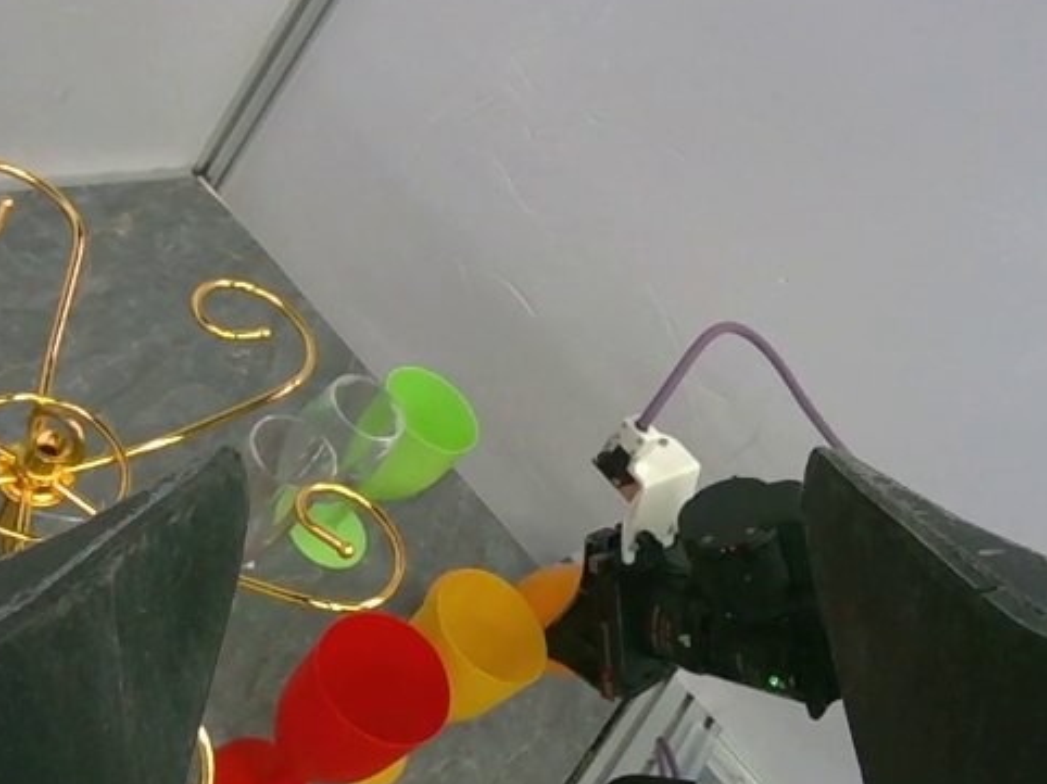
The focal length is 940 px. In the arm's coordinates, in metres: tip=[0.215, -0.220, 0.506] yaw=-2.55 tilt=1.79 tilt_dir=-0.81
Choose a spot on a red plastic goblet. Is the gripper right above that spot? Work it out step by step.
Red plastic goblet: at (363, 661)
Where the gripper would land: below the picture
Gap right in the picture ≈ 0.125 m
Gap up in the picture ≈ 0.236 m
Picture right, in the arm's axes = (cos(yaw), sin(yaw)) = (cos(-2.55), sin(-2.55)) = (-0.830, -0.558)
Picture up, in the arm's axes = (-sin(yaw), cos(yaw)) = (0.558, -0.830)
Move = gap right · picture right + gap up · picture up = 0.125 · (-0.830, -0.558) + 0.236 · (0.558, -0.830) = (0.028, -0.266) m
New position = tip + move = (0.215, -0.220) + (0.028, -0.266) = (0.243, -0.486) m
Distance to move = √(0.028² + (-0.266)²) = 0.267 m
Lined up (within 0.02 m)? 0.267 ≥ 0.02, so no
